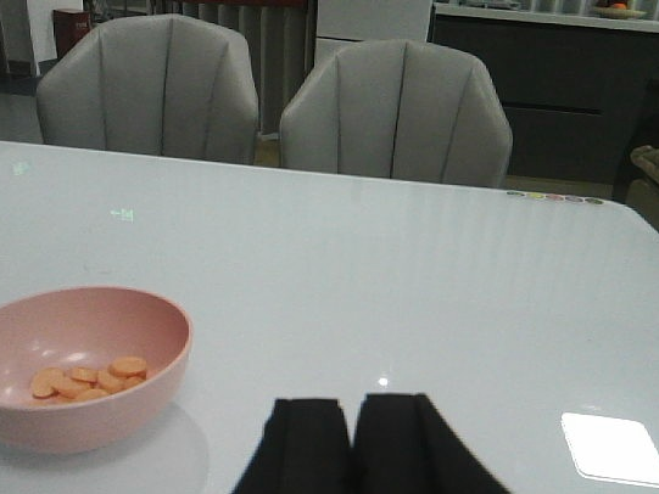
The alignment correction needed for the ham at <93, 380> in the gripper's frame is 16 cm left and 13 cm down.
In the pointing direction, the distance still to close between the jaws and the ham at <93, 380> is 24 cm.
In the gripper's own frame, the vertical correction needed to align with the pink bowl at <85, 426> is 11 cm down.
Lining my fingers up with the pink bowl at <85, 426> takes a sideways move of 13 cm left.
